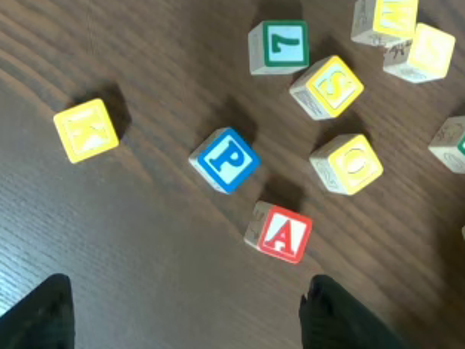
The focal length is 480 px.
- What would you say the width of the yellow block at pixel (83, 124) is? Measure in millimeters. No need to be exact.
= 31
- Is the blue-lettered cube at pixel (226, 161) more than 80 mm wide, edge to edge? (Y/N)
= N
